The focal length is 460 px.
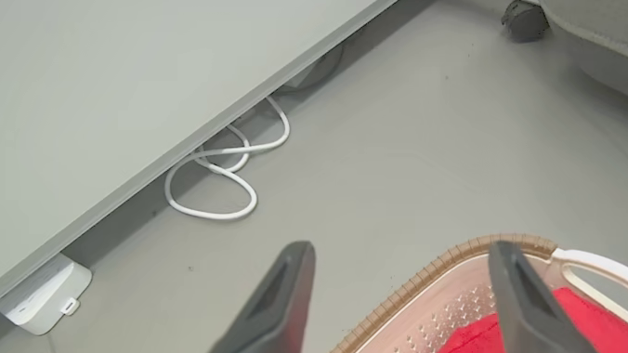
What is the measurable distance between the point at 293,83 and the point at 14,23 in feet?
1.139

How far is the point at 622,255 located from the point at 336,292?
0.303 metres

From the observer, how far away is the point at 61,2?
0.478 meters

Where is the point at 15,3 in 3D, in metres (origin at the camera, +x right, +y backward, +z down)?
(-0.254, -0.460, -0.148)

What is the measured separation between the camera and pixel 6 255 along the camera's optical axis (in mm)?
563

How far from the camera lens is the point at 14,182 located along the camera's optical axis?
1.742 feet

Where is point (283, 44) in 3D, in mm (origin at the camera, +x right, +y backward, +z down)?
(-35, -625, -170)

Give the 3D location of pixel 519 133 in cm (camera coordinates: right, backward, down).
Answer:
(25.7, -54.1, -5.8)

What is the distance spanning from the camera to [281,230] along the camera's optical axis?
1.888ft

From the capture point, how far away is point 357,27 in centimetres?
67.6

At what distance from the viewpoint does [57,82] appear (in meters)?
0.508

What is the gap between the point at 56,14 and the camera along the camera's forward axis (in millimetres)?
480

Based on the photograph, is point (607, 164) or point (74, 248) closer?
point (607, 164)

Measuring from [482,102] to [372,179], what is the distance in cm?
18.5

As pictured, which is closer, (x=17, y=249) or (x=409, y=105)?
(x=17, y=249)

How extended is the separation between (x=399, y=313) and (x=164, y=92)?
0.398 meters

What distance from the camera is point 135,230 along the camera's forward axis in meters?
0.665

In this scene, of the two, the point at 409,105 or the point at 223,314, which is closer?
the point at 223,314

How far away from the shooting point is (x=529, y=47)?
2.064 feet

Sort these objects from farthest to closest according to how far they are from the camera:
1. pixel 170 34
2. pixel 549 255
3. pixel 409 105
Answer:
pixel 409 105 > pixel 170 34 > pixel 549 255

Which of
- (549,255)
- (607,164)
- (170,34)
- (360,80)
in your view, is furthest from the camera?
(360,80)

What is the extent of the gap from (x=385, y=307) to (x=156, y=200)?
1.552 feet

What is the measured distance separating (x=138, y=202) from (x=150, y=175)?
0.103 m
